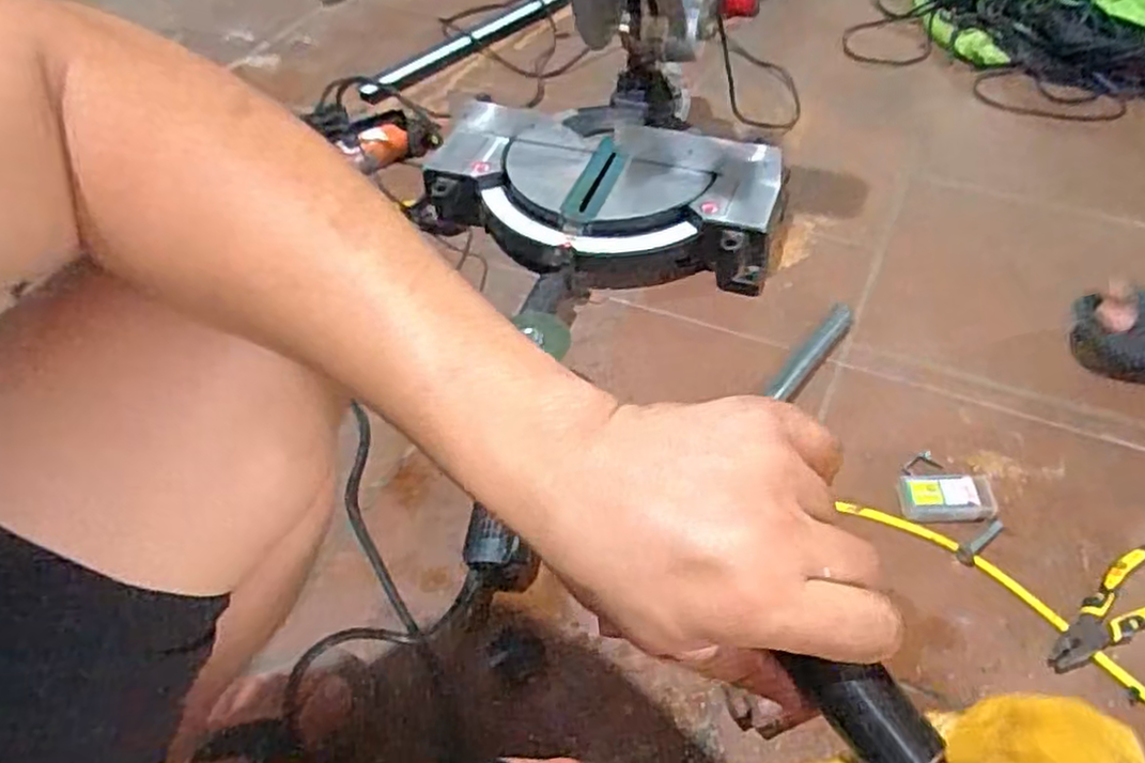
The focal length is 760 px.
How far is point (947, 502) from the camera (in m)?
0.770
